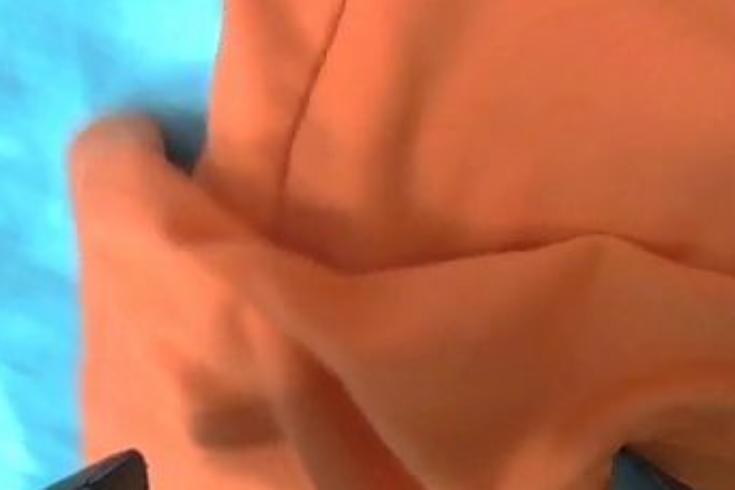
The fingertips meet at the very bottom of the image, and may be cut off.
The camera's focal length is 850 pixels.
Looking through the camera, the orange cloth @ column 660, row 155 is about 12.7 cm away.
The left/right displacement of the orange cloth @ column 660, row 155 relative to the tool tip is 4.4 cm to the right.
